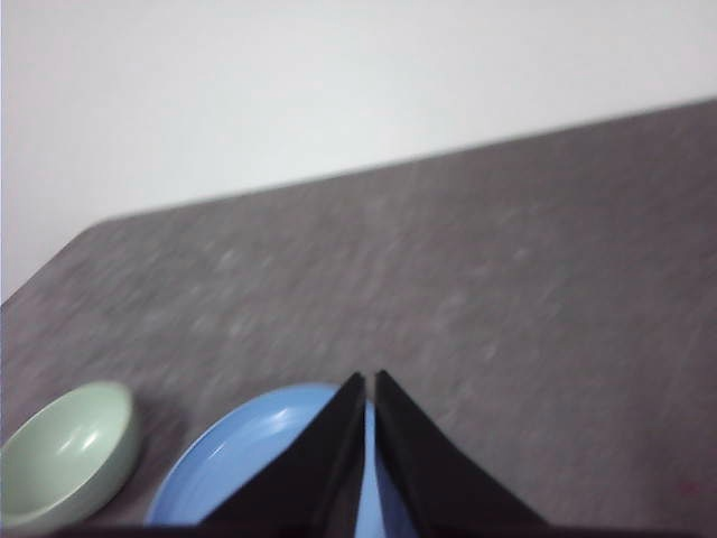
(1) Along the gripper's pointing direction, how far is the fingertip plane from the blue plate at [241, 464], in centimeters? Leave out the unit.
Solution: 22.3
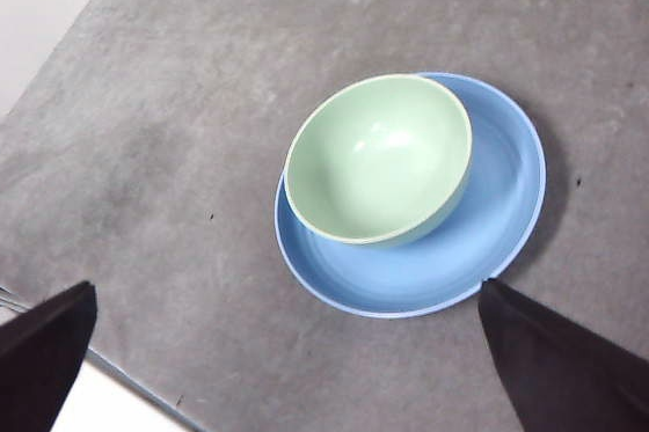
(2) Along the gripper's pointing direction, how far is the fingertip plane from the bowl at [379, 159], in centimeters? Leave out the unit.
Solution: 29.0
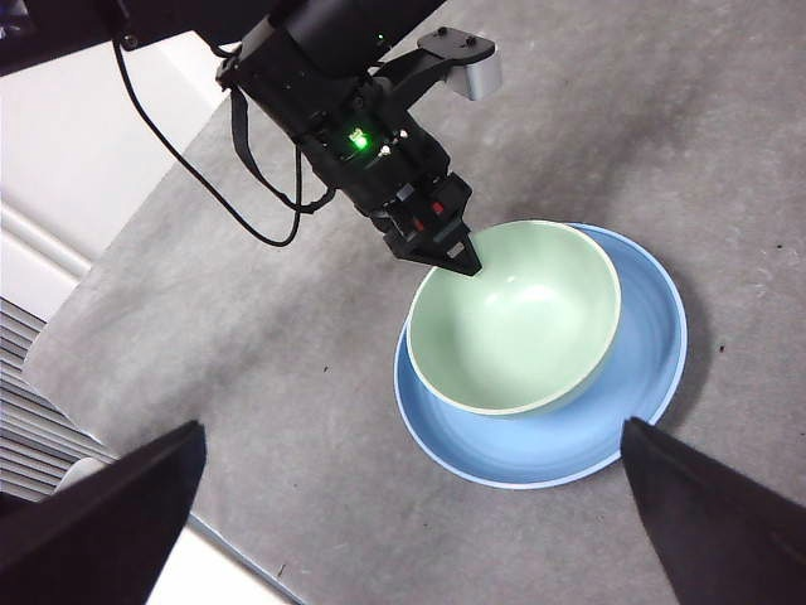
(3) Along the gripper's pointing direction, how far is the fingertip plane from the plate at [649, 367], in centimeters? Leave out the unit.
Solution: 21.2
